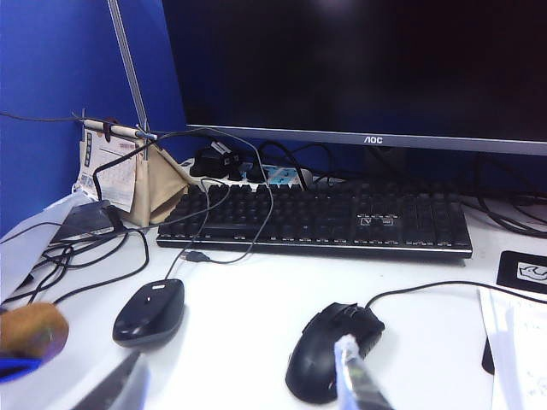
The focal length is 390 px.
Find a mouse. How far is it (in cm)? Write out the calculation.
Pixel: (149, 319)
Edges: (120, 313), (183, 313)
Size in pixels = 183 - 120 = 63 px
Physical size ≈ 6.5 cm
Distance from the camera = focal length × physical size / size in pixels = 390 × 6.5 / 63 = 40.2 cm
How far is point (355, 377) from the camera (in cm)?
8.5
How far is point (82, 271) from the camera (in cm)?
55.3
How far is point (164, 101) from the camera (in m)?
0.79
